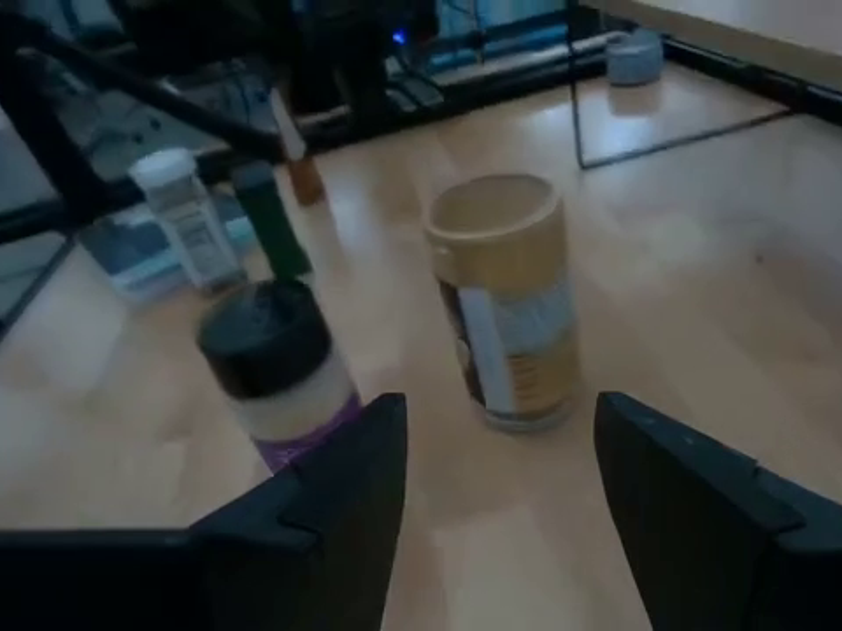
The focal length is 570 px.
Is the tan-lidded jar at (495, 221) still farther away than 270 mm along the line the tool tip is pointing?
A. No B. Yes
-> A
